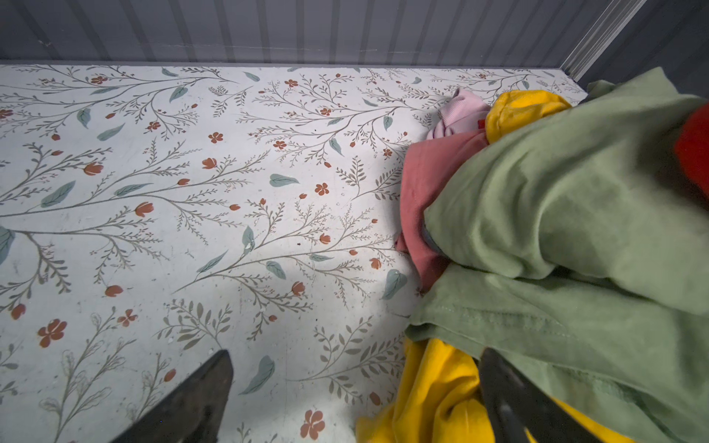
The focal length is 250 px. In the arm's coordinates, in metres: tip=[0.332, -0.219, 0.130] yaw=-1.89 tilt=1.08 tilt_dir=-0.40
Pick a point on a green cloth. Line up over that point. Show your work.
Green cloth: at (567, 220)
Where the gripper would land: (329, 387)
Gap right in the image ≈ 0.126 m
Gap up in the image ≈ 0.069 m
Image right, in the arm's axes = (cos(yaw), sin(yaw)) = (cos(-1.89), sin(-1.89)) = (-0.314, -0.949)
Image up, in the arm's axes = (-sin(yaw), cos(yaw)) = (0.949, -0.314)
Move = gap right * image right + gap up * image up = 0.126 * (-0.314, -0.949) + 0.069 * (0.949, -0.314) = (0.026, -0.141) m
Target = tip + move = (0.332, -0.219) + (0.026, -0.141) = (0.358, -0.360) m
Length of the move = sqrt(0.026^2 + (-0.141)^2) = 0.143 m
Already lined up (within 0.02 m)? 0.143 >= 0.02, so no
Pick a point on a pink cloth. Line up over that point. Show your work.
Pink cloth: at (463, 114)
Where the gripper would land: (329, 387)
Gap right in the image ≈ 0.156 m
Gap up in the image ≈ 0.274 m
Image right, in the arm's axes = (cos(yaw), sin(yaw)) = (cos(-1.89), sin(-1.89)) = (-0.314, -0.949)
Image up, in the arm's axes = (-sin(yaw), cos(yaw)) = (0.949, -0.314)
Move = gap right * image right + gap up * image up = 0.156 * (-0.314, -0.949) + 0.274 * (0.949, -0.314) = (0.211, -0.234) m
Target = tip + move = (0.332, -0.219) + (0.211, -0.234) = (0.543, -0.453) m
Length of the move = sqrt(0.211^2 + (-0.234)^2) = 0.315 m
Already lined up (within 0.02 m)? 0.315 >= 0.02, so no
